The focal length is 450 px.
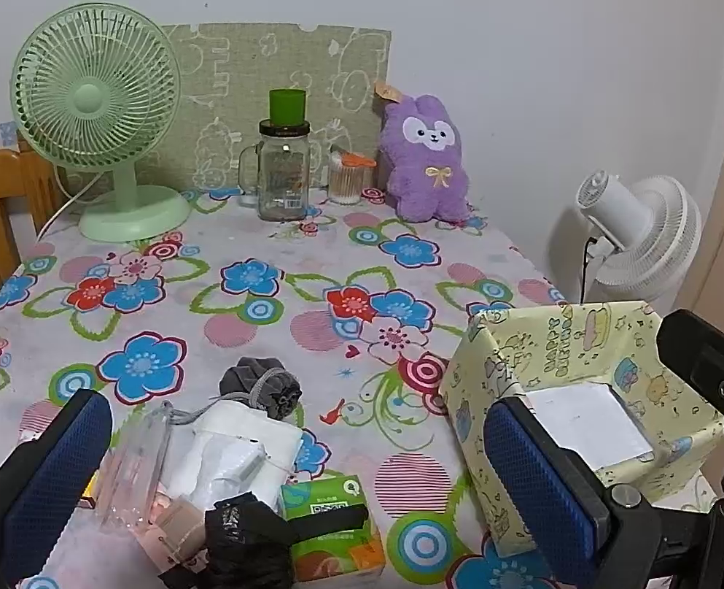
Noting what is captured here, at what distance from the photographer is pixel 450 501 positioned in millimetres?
296

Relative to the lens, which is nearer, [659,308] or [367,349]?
[367,349]

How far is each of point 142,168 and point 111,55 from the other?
308 mm

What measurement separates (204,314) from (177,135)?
0.383 m

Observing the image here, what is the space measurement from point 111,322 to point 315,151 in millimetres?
465

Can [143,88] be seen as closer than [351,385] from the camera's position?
No

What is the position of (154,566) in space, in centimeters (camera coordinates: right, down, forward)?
(-12.1, 17.4, 22.2)

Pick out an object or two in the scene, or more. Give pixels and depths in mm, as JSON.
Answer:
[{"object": "white pouch", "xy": [236, 455], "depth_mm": 254}, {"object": "green lid", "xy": [287, 108], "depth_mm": 562}, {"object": "white floor fan", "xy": [640, 230], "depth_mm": 760}, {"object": "floral tablecloth", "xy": [218, 309], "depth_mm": 450}, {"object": "green patterned board", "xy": [224, 77], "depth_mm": 628}, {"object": "grey rolled sock", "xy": [262, 386], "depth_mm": 327}]

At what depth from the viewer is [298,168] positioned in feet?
1.984

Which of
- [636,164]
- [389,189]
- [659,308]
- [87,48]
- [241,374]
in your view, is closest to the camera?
[241,374]

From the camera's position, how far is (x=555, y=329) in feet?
1.120

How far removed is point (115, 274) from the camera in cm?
48.1

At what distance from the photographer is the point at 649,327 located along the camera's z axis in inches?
13.76

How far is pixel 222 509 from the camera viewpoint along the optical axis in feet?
0.713

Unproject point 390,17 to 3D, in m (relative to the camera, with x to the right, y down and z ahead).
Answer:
(0.061, -0.447, 0.635)

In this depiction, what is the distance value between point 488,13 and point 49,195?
830mm

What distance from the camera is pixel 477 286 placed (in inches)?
21.44

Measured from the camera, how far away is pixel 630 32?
73.2cm
